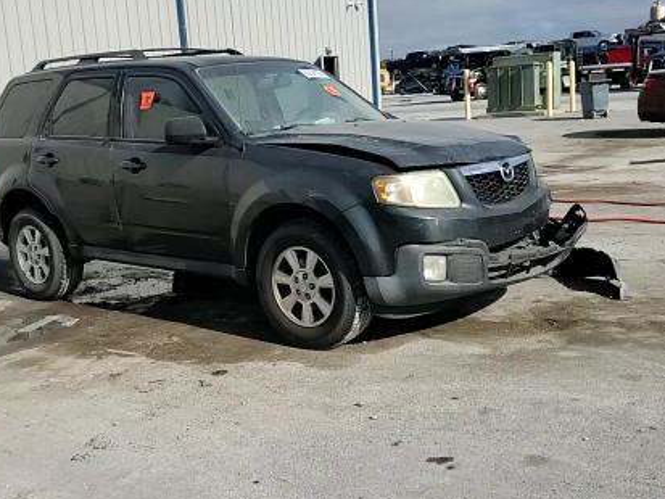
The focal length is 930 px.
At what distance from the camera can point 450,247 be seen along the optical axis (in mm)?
5087

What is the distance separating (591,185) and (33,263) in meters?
7.13

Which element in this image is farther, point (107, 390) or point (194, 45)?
point (194, 45)

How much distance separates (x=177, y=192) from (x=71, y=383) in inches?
57.6

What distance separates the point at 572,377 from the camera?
4.73 metres

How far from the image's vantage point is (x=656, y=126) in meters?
19.3

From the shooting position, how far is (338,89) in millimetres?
6860

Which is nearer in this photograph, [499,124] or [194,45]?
[194,45]

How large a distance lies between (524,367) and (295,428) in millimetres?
1346

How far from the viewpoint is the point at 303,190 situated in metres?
5.30

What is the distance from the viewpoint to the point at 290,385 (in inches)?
194

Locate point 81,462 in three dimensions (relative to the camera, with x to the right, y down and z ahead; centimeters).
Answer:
(-111, 94, 410)

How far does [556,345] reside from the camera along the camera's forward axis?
5.28 metres

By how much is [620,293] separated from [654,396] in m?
1.83

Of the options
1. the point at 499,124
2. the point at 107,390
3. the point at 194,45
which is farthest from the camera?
the point at 499,124

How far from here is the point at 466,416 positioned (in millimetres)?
4331

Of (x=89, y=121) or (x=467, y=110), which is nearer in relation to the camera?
(x=89, y=121)

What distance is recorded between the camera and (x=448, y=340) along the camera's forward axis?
550 centimetres

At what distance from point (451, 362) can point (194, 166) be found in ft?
6.84

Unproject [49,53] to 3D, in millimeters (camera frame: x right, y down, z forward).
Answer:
(-5460, -3769, 17879)

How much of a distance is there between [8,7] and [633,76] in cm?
2691

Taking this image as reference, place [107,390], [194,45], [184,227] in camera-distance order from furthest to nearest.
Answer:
[194,45] > [184,227] > [107,390]

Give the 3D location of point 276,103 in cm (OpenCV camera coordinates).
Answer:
(-38, -98, 625)
